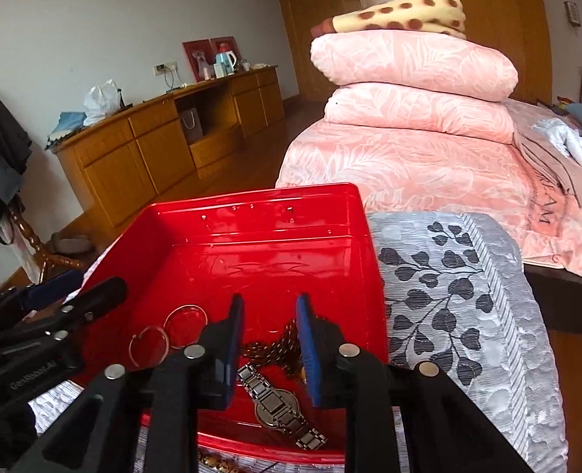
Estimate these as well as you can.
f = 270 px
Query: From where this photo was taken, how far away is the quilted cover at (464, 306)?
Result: 193 mm
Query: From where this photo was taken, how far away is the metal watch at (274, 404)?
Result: 149 mm
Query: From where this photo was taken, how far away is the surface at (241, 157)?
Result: 2006 mm
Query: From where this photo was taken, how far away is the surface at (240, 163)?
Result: 1920 mm
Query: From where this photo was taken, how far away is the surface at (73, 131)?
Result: 1031 mm
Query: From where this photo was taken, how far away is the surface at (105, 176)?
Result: 1206 mm
